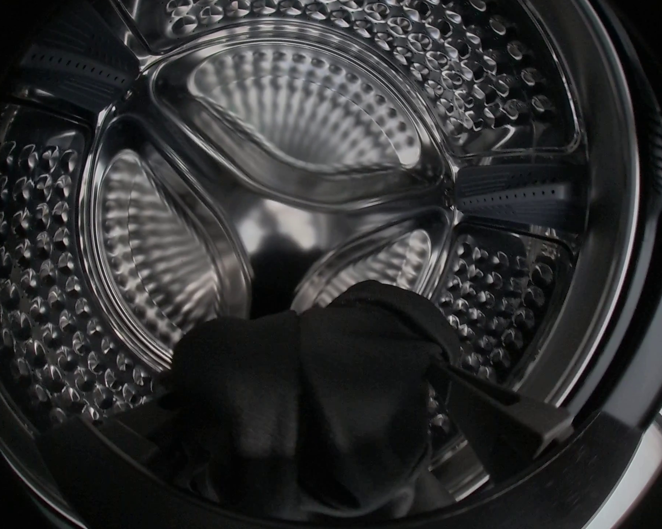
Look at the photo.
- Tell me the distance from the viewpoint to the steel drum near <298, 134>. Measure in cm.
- 17 centimeters.
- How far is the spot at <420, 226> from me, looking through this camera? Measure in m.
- 0.25 meters.
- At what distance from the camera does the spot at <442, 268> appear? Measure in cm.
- 28 centimeters.
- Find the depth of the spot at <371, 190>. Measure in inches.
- 8 inches.
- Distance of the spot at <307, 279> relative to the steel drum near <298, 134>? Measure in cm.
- 15 centimeters.
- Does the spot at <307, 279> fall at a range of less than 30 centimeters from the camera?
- Yes.
